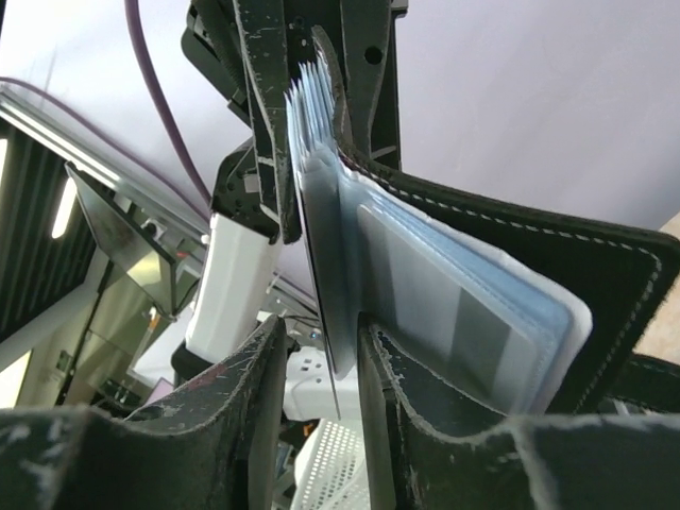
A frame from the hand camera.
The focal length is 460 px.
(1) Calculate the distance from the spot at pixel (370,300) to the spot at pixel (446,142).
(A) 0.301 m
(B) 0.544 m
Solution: (B)
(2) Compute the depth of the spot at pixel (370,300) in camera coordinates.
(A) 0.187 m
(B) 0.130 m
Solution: (B)
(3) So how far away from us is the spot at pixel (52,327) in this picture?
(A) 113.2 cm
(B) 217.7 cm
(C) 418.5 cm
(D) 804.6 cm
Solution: (C)
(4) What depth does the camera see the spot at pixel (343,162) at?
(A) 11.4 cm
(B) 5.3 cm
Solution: (A)
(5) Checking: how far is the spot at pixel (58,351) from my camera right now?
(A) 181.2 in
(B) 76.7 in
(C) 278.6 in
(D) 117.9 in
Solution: (A)
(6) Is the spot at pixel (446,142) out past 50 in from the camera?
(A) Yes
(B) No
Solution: (B)
